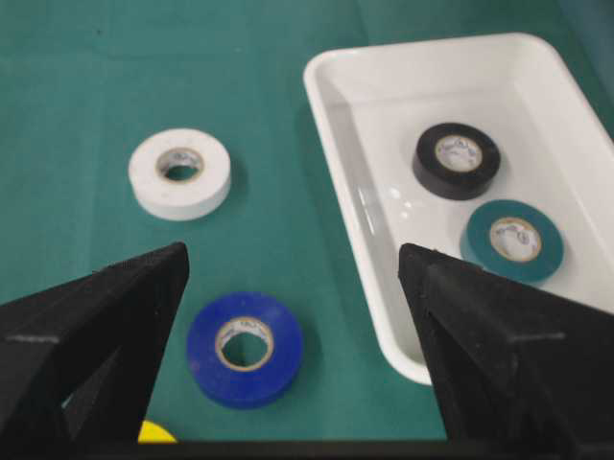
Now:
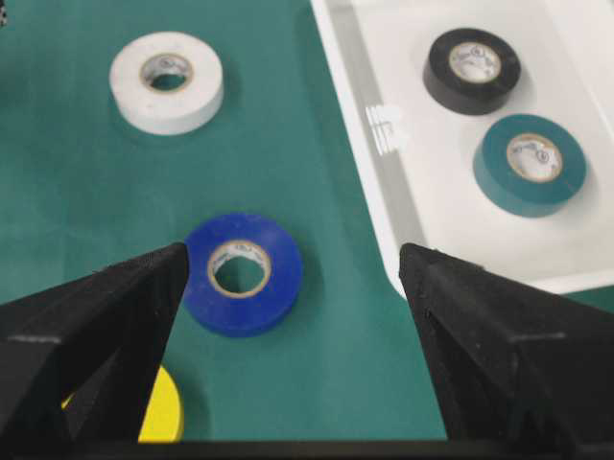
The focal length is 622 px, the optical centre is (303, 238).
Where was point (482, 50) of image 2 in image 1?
[465, 142]
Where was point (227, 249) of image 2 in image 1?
[234, 325]
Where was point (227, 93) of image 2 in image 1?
[235, 184]
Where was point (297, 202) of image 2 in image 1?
[298, 281]
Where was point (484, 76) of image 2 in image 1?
[467, 165]
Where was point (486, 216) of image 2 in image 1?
hidden
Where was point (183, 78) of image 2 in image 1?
[195, 169]
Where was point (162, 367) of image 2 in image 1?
[172, 436]
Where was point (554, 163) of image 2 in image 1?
[534, 244]
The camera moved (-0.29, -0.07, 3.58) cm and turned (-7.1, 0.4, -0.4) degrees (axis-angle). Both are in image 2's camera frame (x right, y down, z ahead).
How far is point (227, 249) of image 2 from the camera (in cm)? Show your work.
In image 1: (234, 325)
Lens distortion: small
With the camera's turn undone = (234, 325) rotated by (7.1, -0.4, 0.4) degrees = (230, 247)
Shift in x = 230 - 227 = 3 px, too small to triangulate
Depth by eye ~ 37.9 cm
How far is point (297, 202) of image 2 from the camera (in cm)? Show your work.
In image 1: (298, 281)
Lens distortion: small
With the camera's turn undone = (298, 281) rotated by (7.1, -0.4, 0.4) degrees = (294, 204)
Shift in x = 294 - 297 = -3 px, too small to triangulate
Depth by eye ~ 41.0 cm
